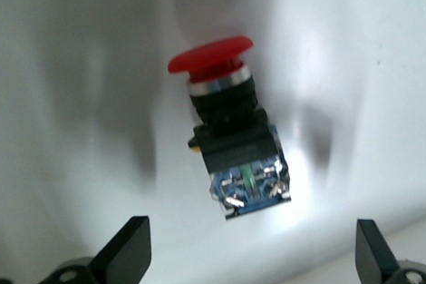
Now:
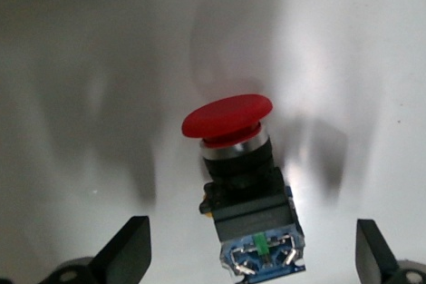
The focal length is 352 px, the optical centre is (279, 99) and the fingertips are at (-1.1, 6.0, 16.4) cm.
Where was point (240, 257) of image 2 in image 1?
[229, 189]
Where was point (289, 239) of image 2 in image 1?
[274, 172]
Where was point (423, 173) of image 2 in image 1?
[404, 114]
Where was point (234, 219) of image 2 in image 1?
[221, 152]
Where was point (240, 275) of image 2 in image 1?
[230, 208]
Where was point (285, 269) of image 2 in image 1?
[272, 200]
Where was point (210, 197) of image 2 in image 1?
[199, 135]
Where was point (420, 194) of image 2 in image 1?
[402, 135]
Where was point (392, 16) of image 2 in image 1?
out of view
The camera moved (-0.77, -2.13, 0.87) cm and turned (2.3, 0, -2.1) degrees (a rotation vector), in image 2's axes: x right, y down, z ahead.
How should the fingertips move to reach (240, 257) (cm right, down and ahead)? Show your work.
Match in image 1: (229, 189)
Lens distortion: small
Corrected for the turn = (229, 189) rotated by (-2.3, 0, 2.1) degrees = (225, 202)
Disparity in y = 202 - 257 = -55 px
Pixels from centre = 202 - 99 = 103 px
Depth = (focal length × move down - pixels from centre × move ahead) / disparity = (352 × (-2.13) - 103 × 0.87) / (-55) = (-749.76 - 89.61) / (-55) = -839.37 / (-55) = 15.3 cm
Right of the camera = (x - centre x) × depth / focal length = (240 - 279) × 15.3 / 352 = -1.7 cm
Down from the camera = (y - centre y) × depth / focal length = (257 - 99) × 15.3 / 352 = 6.9 cm
Offset = (right, down, depth) - fingertips = (-1.7, 6.9, 15.3) - (-1.1, 6.0, 16.4) = (-0.6, 0.9, -1.1) cm
If I closed now, would that point be between the fingertips? yes
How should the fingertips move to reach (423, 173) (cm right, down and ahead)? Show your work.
Match in image 1: (404, 114)
Lens distortion: small
Corrected for the turn = (404, 114) rotated by (-2.3, 0, 2.1) degrees = (403, 133)
Disparity in y = 133 - 173 = -40 px
Pixels from centre = 133 - 99 = 34 px
Depth = (focal length × move down - pixels from centre × move ahead) / disparity = (352 × (-2.13) - 34 × 0.87) / (-40) = (-749.76 - 29.58) / (-40) = -779.34 / (-40) = 19.5 cm
Right of the camera = (x - centre x) × depth / focal length = (423 - 279) × 19.5 / 352 = 8.0 cm
Down from the camera = (y - centre y) × depth / focal length = (173 - 99) × 19.5 / 352 = 4.1 cm
Offset = (right, down, depth) - fingertips = (8.0, 4.1, 19.5) - (-1.1, 6.0, 16.4) = (9.1, -1.9, 3.1) cm
If I closed now, would that point be between the fingertips? no
